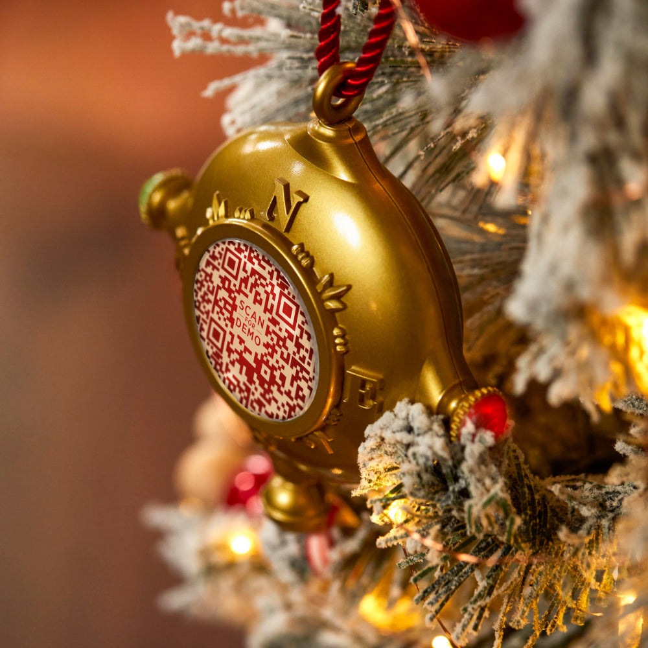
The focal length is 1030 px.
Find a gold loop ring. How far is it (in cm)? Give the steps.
Pixel: (327, 94)
Edge pixels: (330, 123), (339, 63)
Apparent span = √((339 − 330)² + (123 − 63)²) = 61 px
True span ≈ 1.3 cm
Depth = focal length × true span ÷ apparent span = 1030 × 1.3 ÷ 61 = 22.0 cm
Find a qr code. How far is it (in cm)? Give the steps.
Pixel: (254, 330)
Edge pixels: (218, 241), (292, 417)
Apparent span = √((292 − 218)² + (417 − 241)²) = 191 px
True span ≈ 4.4 cm
Depth = focal length × true span ÷ apparent span = 1030 × 4.4 ÷ 191 = 23.7 cm
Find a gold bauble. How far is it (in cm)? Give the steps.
Pixel: (312, 288)
Edge pixels: (253, 129), (357, 479)
Apparent span = √((357 − 253)² + (479 − 129)²) = 365 px
True span ≈ 7.9 cm
Depth = focal length × true span ÷ apparent span = 1030 × 7.9 ÷ 365 = 22.3 cm
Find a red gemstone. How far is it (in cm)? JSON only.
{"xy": [488, 415], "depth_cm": 21.2}
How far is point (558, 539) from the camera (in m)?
0.221
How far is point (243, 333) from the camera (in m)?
0.240
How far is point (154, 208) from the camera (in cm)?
26.8
